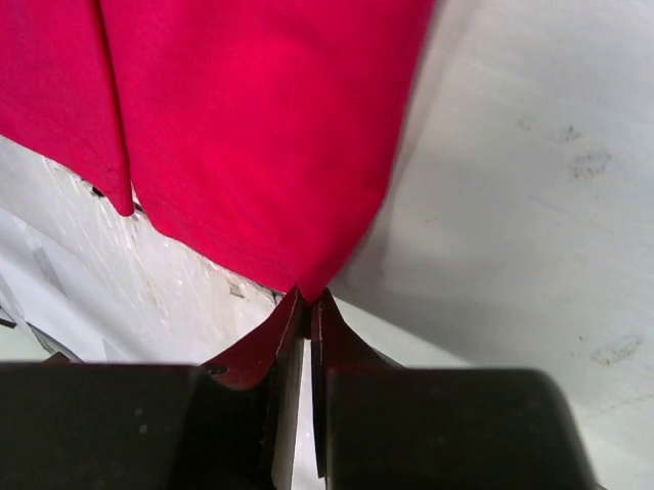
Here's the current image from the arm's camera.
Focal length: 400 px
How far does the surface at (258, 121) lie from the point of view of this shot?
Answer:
11.6 centimetres.
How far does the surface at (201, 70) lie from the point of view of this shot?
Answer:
11.7 centimetres.
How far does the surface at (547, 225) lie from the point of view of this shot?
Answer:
9.3 centimetres.
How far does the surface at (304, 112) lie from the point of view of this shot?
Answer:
10.6 centimetres.
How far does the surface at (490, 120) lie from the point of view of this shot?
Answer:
8.6 centimetres.
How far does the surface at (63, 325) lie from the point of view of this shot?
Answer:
54.4 centimetres.
